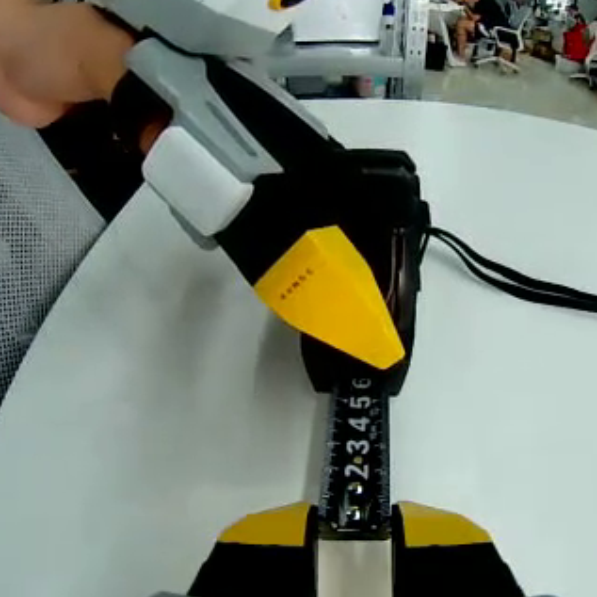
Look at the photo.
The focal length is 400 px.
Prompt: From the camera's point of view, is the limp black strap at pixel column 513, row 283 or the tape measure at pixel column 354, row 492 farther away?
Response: The limp black strap

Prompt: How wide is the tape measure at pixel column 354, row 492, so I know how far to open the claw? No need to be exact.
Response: ~21 mm

